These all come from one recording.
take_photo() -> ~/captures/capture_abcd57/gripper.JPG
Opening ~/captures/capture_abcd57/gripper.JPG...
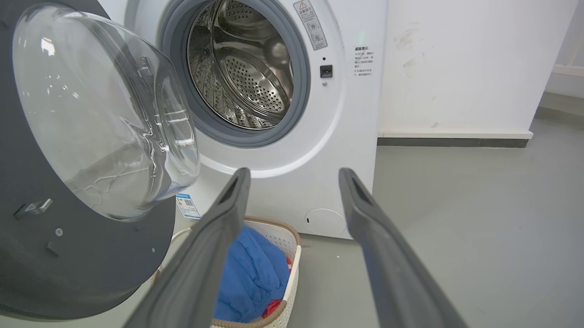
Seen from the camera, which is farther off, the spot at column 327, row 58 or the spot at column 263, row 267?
the spot at column 263, row 267
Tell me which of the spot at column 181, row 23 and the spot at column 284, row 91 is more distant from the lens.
the spot at column 284, row 91
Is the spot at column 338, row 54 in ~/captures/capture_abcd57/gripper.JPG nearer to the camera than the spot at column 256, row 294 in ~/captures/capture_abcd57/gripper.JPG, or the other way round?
the spot at column 338, row 54 in ~/captures/capture_abcd57/gripper.JPG
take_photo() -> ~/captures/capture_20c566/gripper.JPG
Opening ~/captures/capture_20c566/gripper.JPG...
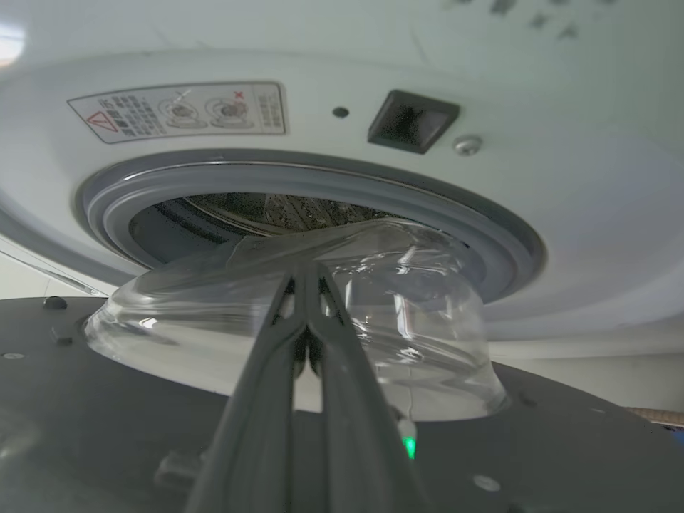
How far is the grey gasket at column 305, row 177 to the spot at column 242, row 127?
3.3 centimeters
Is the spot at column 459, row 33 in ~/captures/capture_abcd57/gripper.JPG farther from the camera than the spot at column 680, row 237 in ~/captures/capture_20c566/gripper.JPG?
yes
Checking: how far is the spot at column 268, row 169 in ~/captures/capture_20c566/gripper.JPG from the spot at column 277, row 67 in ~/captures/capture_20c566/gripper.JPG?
5.4 centimeters
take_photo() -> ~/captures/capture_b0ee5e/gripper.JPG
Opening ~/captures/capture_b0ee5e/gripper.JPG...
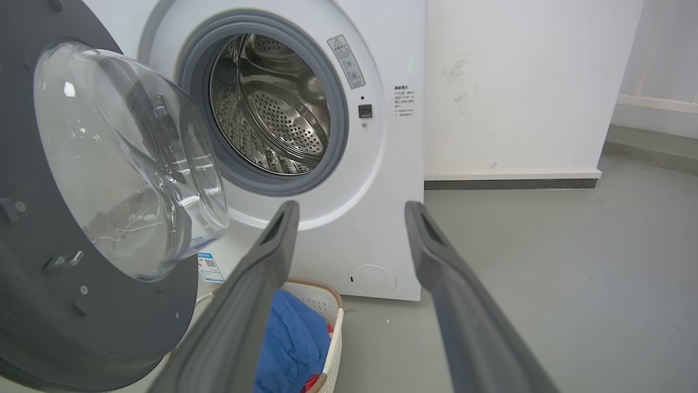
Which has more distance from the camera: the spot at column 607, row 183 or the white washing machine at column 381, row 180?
the spot at column 607, row 183
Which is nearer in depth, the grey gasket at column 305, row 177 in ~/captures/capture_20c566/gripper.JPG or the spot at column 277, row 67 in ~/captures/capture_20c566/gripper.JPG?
the spot at column 277, row 67 in ~/captures/capture_20c566/gripper.JPG
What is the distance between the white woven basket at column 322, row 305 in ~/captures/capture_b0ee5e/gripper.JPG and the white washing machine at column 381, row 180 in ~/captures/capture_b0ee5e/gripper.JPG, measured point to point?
30.7 centimeters
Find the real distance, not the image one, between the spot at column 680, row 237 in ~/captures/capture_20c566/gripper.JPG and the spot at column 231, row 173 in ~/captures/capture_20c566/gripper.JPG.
19.4 centimeters
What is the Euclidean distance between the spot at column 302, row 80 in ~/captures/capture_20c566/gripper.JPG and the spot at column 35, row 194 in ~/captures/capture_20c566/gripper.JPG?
18.7 centimeters
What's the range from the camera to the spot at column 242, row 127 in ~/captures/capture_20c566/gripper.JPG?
11.9 centimeters
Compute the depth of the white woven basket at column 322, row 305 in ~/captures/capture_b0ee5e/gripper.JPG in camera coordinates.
58.5 centimeters
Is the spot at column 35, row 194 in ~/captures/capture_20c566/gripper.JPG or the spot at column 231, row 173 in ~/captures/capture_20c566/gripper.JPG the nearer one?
the spot at column 231, row 173 in ~/captures/capture_20c566/gripper.JPG
